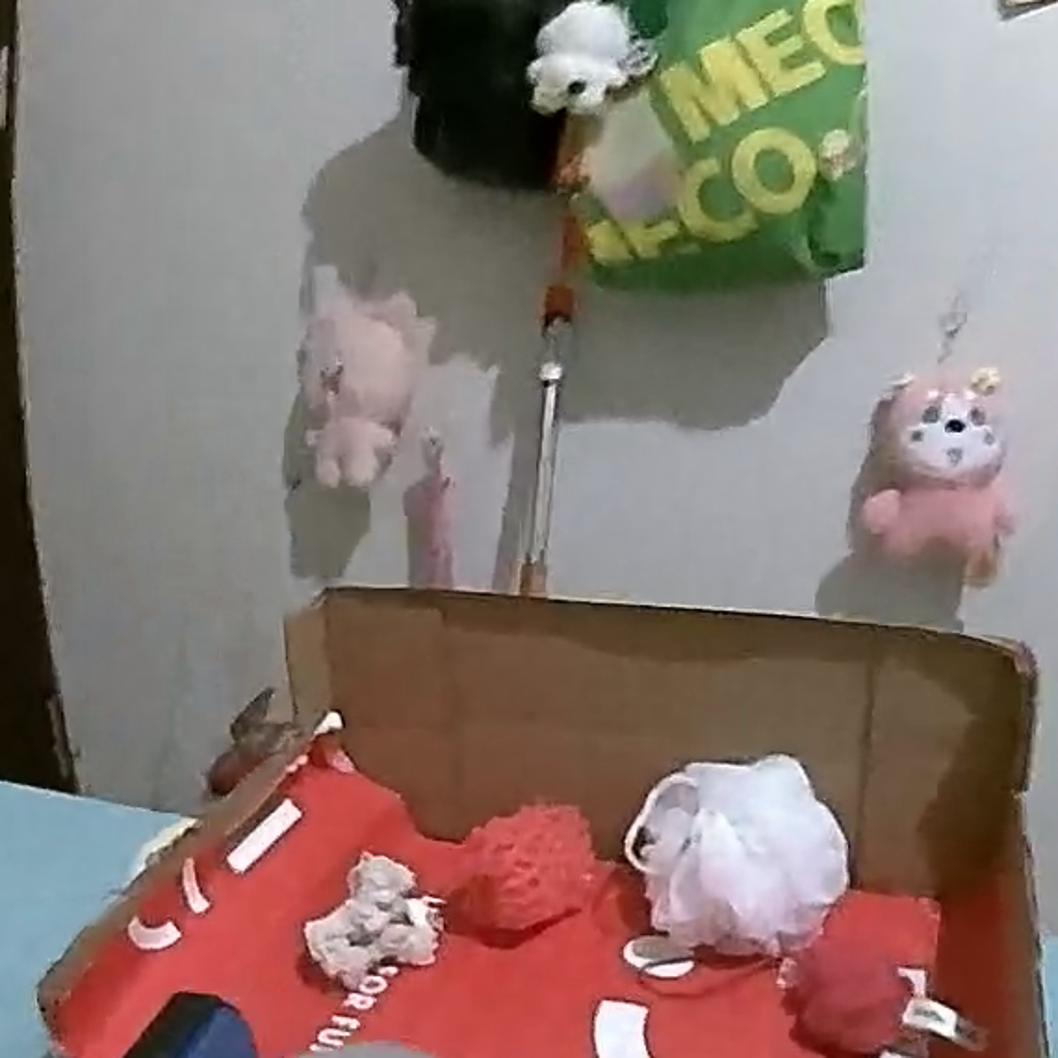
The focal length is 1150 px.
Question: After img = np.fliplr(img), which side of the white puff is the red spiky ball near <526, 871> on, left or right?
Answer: right

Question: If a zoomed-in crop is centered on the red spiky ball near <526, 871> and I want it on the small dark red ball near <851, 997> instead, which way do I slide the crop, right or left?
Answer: right

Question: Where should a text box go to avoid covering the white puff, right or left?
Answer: left

